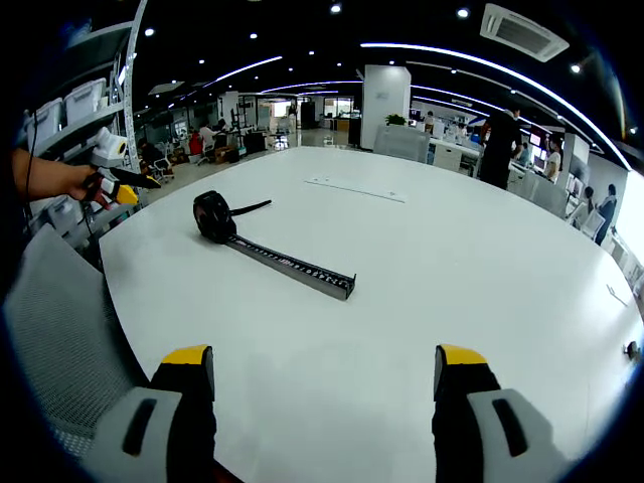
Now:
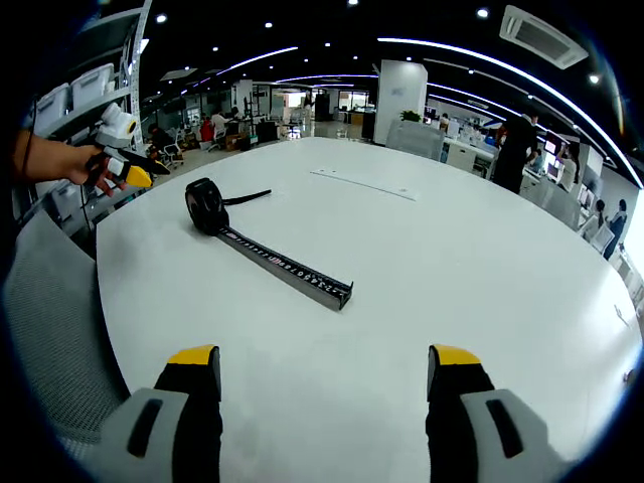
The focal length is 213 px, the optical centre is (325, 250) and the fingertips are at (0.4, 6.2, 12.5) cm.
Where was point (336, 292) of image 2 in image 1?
[341, 284]
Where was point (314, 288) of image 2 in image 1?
[322, 282]
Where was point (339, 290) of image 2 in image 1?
[344, 282]
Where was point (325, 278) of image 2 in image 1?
[331, 273]
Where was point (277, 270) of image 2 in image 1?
[287, 269]
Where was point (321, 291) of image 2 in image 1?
[328, 284]
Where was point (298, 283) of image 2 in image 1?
[306, 279]
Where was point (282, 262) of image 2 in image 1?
[291, 262]
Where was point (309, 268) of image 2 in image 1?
[316, 266]
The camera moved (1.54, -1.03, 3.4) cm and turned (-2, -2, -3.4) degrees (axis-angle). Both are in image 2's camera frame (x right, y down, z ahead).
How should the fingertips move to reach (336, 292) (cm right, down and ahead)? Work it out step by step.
Match in image 1: (341, 284)
Lens distortion: small
Corrected for the turn = (341, 284) rotated by (2, 2, 3.4) degrees = (347, 278)
Disparity in y = 278 − 292 = -14 px
Pixels from centre = 278 − 250 = 28 px
Depth = (focal length × move down − pixels from centre × move ahead) ÷ disparity = (213 × (-1.03) − 28 × 3.4) ÷ (-14) = (-219.39 − 95.2) ÷ (-14) = -314.59 ÷ (-14) = 22.5 cm
Right of the camera = (x − centre x) × depth ÷ focal length = (336 − 325) × 22.5 ÷ 213 = 1.2 cm
Down from the camera = (y − centre y) × depth ÷ focal length = (292 − 250) × 22.5 ÷ 213 = 4.4 cm
Offset = (right, down, depth) − fingertips = (1.2, 4.4, 22.5) − (0.4, 6.2, 12.5) = (0.8, -1.8, 10.0) cm
Between the fingers? no
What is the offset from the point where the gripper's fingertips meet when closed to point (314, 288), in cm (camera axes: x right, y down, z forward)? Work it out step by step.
Match in image 1: (322, 282)
Lens distortion: small
Corrected for the turn = (322, 282) rotated by (2, 2, 3.4) degrees = (328, 274)
Disparity in x = 328 − 314 = 14 px
Pixels from centre = 328 − 325 = 3 px
Depth = (focal length × move right − pixels from centre × move ahead) ÷ disparity = (213 × 1.54 − 3 × 3.4) ÷ 14 = (328.02 − 10.2) ÷ 14 = 317.82 ÷ 14 = 22.7 cm
Right of the camera = (x − centre x) × depth ÷ focal length = (314 − 325) × 22.7 ÷ 213 = -1.2 cm
Down from the camera = (y − centre y) × depth ÷ focal length = (288 − 250) × 22.7 ÷ 213 = 4.0 cm
Offset = (right, down, depth) − fingertips = (-1.2, 4.0, 22.7) − (0.4, 6.2, 12.5) = (-1.6, -2.2, 10.2) cm
Between the fingers? no
